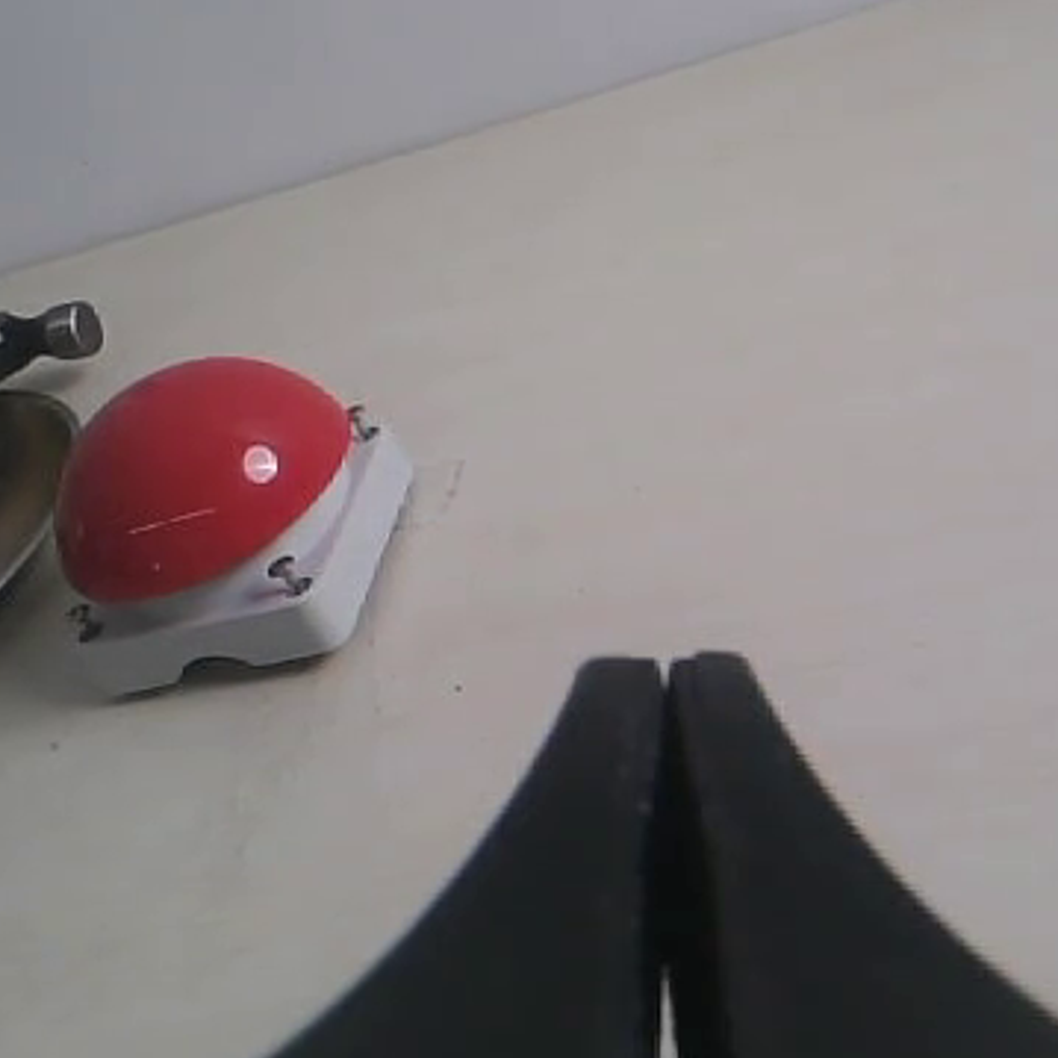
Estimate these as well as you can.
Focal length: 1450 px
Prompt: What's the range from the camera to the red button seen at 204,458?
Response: The red button seen at 204,458 sits about 0.422 metres away.

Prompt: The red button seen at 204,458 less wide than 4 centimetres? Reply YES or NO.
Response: NO

